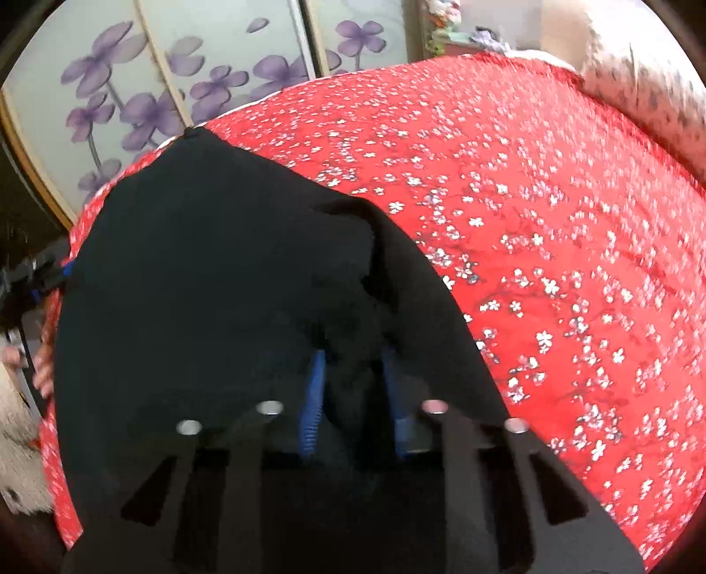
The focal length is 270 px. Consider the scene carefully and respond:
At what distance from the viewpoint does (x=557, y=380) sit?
0.103 metres

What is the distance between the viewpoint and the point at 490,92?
1.107ft

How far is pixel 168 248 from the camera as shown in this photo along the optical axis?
0.161 metres

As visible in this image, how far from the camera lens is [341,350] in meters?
0.121

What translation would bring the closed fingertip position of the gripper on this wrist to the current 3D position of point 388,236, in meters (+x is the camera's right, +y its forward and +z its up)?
(0.018, 0.016, 0.064)

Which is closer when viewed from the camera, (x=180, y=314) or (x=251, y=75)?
(x=180, y=314)

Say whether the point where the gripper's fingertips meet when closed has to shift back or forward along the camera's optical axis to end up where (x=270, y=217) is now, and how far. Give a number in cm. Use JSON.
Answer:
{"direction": "forward", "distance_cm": 3.2}

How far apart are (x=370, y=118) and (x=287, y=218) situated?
0.221 m

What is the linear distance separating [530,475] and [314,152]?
0.962 ft

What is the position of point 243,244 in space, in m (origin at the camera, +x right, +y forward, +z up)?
(-0.066, 0.154, 0.025)

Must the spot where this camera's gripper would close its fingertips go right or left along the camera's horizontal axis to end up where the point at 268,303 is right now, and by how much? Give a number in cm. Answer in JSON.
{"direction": "left", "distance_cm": 4.5}

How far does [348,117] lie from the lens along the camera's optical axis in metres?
0.298

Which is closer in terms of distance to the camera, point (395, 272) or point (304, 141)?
point (395, 272)

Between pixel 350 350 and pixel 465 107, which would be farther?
pixel 465 107

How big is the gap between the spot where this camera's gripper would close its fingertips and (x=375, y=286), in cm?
3.9

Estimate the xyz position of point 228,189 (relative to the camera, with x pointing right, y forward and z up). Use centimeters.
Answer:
(-9.4, 18.1, 7.3)

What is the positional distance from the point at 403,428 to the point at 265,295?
99mm

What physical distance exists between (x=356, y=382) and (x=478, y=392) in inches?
2.08

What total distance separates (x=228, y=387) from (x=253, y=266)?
0.069m

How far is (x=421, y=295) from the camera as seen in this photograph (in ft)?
0.421

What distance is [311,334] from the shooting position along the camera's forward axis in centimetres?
12.7

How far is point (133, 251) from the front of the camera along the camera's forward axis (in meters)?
0.160

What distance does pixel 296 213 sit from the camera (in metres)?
0.161

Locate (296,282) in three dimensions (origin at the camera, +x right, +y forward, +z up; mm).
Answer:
(-29, 139, 2)

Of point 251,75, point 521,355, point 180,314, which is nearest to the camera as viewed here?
point 521,355

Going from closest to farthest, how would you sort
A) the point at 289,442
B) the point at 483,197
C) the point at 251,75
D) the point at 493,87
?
1. the point at 289,442
2. the point at 483,197
3. the point at 493,87
4. the point at 251,75

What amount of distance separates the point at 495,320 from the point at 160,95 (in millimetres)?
1498
